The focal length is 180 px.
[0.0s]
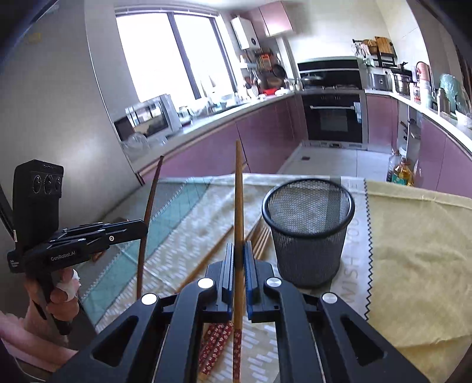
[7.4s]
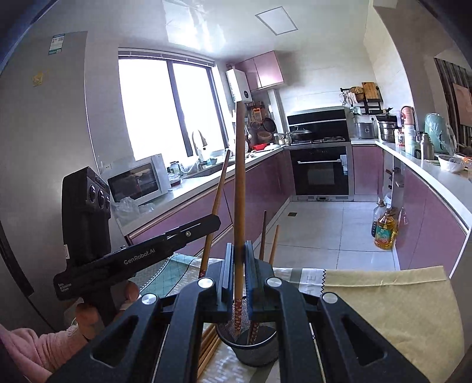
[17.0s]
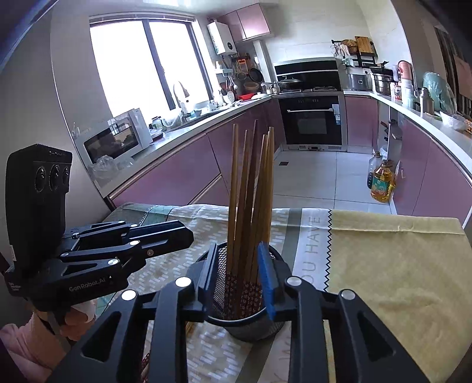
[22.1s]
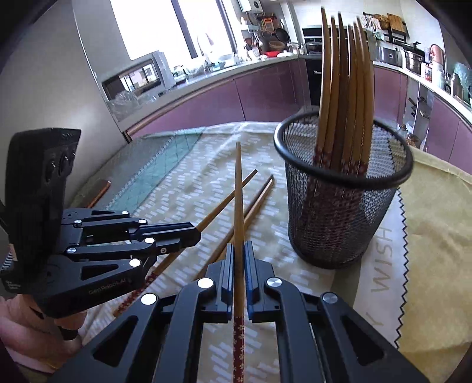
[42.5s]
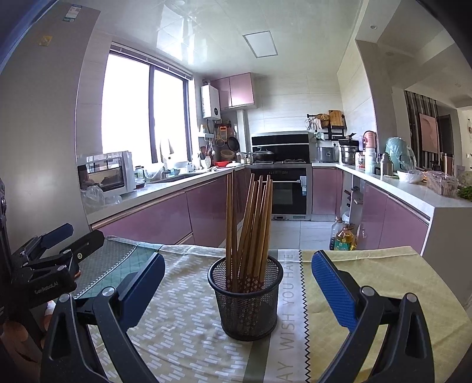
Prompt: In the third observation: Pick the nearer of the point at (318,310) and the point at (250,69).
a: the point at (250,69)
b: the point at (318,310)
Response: b

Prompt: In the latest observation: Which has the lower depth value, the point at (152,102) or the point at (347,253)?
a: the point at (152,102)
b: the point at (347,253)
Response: b

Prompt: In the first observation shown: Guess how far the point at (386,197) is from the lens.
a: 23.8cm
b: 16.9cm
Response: a

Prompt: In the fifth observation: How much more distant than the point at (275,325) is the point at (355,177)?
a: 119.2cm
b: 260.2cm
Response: a

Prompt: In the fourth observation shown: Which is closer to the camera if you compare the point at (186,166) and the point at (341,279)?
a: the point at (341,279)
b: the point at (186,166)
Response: a

